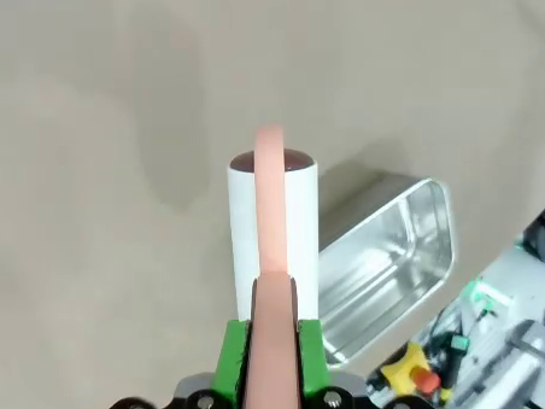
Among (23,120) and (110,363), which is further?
(110,363)

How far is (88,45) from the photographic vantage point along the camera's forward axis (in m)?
0.265

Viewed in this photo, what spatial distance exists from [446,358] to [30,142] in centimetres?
82.6

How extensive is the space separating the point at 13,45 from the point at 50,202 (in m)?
0.111

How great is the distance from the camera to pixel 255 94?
33.5 centimetres

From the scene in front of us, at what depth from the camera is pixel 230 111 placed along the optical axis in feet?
1.079

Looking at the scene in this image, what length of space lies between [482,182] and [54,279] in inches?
19.32

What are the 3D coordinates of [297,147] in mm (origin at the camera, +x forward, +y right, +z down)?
(366, 21, -48)

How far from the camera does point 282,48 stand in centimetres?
33.6

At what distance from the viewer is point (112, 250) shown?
0.310 meters

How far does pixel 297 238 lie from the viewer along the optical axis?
7.77 inches

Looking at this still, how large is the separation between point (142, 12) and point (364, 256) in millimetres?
306

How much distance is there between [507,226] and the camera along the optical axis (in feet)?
1.884

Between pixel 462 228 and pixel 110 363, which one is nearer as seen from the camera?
pixel 110 363

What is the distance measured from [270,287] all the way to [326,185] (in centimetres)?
24.1

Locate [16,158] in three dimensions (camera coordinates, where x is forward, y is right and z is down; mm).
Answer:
(260, -172, -33)

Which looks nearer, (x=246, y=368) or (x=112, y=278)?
(x=246, y=368)

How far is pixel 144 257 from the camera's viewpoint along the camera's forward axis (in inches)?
12.74

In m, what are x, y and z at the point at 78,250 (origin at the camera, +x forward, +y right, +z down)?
(0.297, -0.141, 0.032)

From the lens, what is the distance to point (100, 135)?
0.936 feet

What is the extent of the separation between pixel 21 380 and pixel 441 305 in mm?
493

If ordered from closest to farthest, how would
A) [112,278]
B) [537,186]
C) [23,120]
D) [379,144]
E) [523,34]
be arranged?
[23,120]
[112,278]
[379,144]
[523,34]
[537,186]

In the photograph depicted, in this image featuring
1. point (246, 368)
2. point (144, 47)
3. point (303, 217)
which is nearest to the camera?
point (246, 368)
